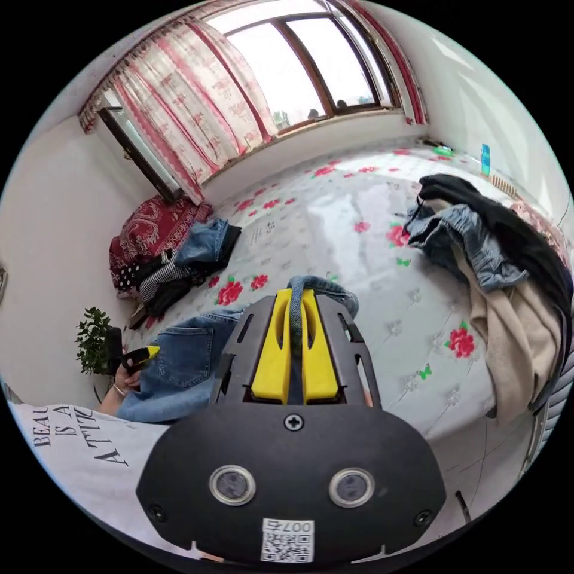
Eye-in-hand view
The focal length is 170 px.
Looking at this photo, is the surface at (393, 159) or the surface at (317, 149) farther from where the picture was taken?
Between the surface at (317, 149) and the surface at (393, 159), the one that lies farther from the camera is the surface at (317, 149).
Can you tell how far the surface at (231, 263) is from the camera?
Relative to the camera, the surface at (231, 263) sits at a depth of 117.1 cm.
Measure the surface at (317, 149) to the surface at (317, 439), straight line.
Going straight from the surface at (317, 149) to the surface at (317, 439) covers 258.3 cm.
Compute the depth of the surface at (244, 282) in camera coordinates.
The camera sees the surface at (244, 282) at a depth of 98.5 cm.
Camera distance of the surface at (355, 181)?
Along the camera's viewing axis, the surface at (355, 181) is 116.8 cm out.
